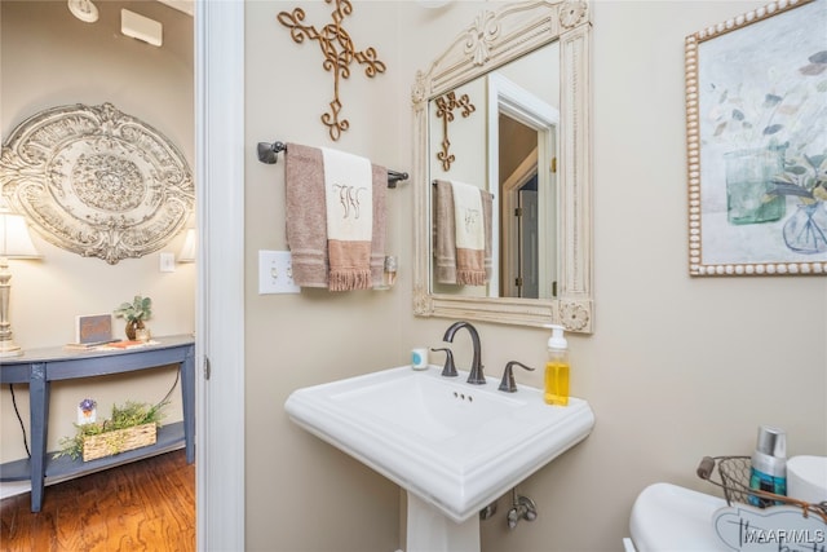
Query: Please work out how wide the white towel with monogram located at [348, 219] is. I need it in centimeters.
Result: 12.5 cm or so.
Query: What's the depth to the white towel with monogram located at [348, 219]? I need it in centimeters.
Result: About 121.4 cm from the camera.
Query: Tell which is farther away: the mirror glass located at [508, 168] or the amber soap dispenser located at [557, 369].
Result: The mirror glass is farther.
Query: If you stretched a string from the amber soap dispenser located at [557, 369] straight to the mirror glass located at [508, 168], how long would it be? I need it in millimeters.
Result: I'd say 555 mm.
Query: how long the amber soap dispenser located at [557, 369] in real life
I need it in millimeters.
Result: About 183 mm, I think.
